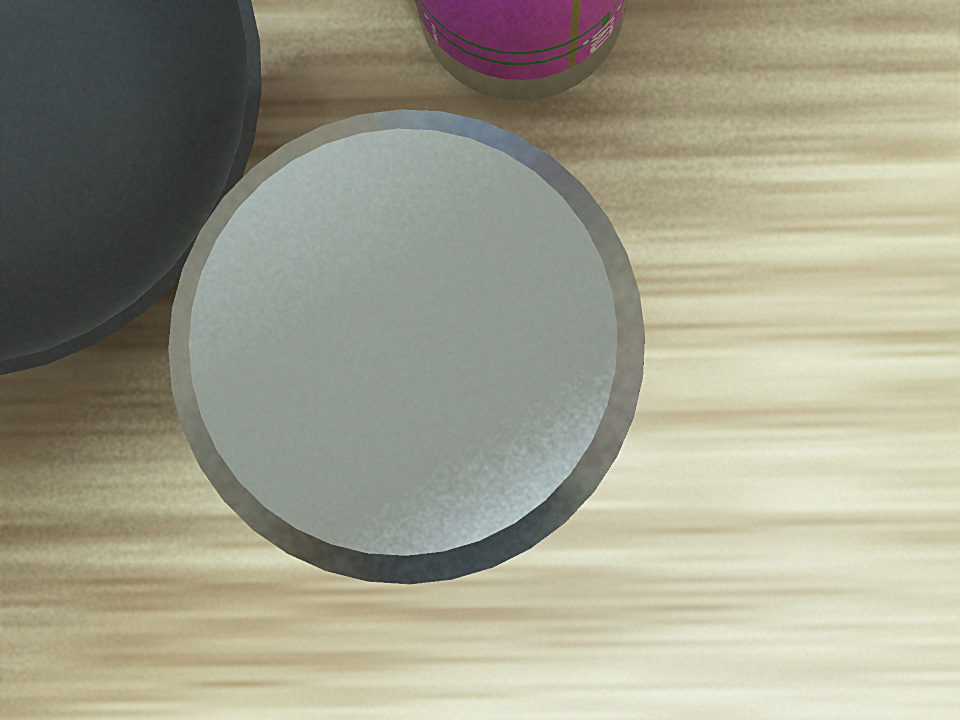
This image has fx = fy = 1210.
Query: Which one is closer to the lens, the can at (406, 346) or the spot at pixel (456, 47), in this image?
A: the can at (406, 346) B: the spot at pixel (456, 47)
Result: A: the can at (406, 346)
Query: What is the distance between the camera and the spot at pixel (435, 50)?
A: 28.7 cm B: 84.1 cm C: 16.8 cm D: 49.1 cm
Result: A: 28.7 cm
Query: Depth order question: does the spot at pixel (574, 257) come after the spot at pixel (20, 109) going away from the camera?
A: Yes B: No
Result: B: No
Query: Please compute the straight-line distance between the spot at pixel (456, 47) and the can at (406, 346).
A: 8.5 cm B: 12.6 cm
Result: B: 12.6 cm
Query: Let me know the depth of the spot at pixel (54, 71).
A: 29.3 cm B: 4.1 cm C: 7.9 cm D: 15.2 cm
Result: A: 29.3 cm
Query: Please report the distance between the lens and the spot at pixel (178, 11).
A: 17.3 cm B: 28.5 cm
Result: B: 28.5 cm
